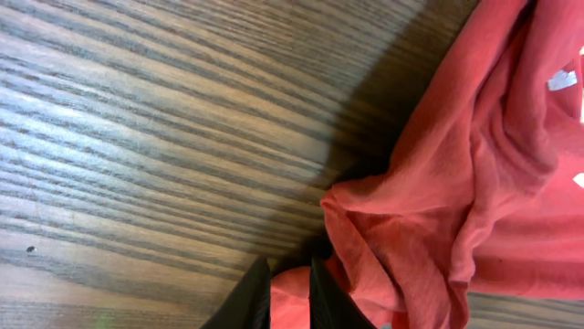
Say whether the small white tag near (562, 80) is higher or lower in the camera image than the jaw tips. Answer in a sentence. In the camera image, the small white tag near (562, 80) appears higher than the jaw tips.
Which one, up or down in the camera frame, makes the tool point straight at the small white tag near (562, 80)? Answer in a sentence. To aim directly at the small white tag near (562, 80), the end effector must shift, in its own camera frame, up.
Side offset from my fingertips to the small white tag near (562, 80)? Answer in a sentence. Lining my fingers up with the small white tag near (562, 80) takes a sideways move of 11.6 cm to the right.
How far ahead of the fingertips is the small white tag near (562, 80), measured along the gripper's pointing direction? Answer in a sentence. Only counting the approach direction, the small white tag near (562, 80) is forward of the fingertip plane by 5.7 cm.
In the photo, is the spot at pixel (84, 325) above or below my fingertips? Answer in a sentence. The spot at pixel (84, 325) appears below the fingertips in the photo.
